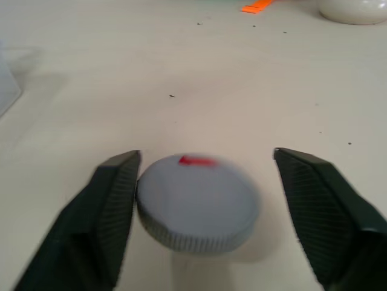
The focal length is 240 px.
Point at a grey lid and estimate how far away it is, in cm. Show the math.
Pixel: (197, 202)
Edges: (137, 204), (259, 204)
Apparent size = 259 − 137 = 122 px
Physical size ≈ 4.4 cm
Distance from the camera = focal length × physical size / apparent size = 240 × 4.4 / 122 = 8.7 cm
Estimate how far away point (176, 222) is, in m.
0.077
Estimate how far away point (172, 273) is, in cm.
9.8
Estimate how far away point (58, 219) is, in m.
0.061
